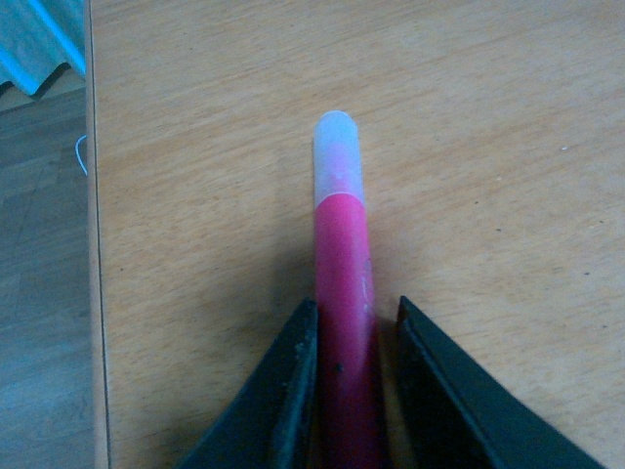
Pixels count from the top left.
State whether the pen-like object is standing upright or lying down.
It is lying down.

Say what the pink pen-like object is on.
a wooden surface

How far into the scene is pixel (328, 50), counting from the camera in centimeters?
16.4 centimetres or so.

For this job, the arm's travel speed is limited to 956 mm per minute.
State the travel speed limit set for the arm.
956 mm per minute

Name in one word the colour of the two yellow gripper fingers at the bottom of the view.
Black

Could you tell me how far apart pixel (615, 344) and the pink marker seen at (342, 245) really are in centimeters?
Estimated: 7.1 centimetres.

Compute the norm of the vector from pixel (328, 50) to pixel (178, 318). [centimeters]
It comes to 12.4 centimetres.

